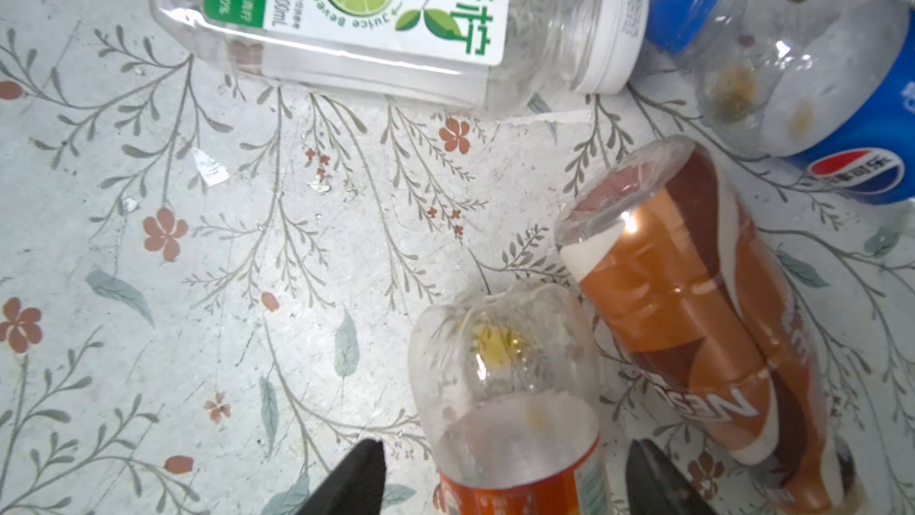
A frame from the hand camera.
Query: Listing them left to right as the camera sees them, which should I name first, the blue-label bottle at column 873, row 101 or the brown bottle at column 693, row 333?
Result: The brown bottle.
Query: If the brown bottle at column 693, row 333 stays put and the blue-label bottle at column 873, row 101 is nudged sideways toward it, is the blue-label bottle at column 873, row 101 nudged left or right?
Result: Left.
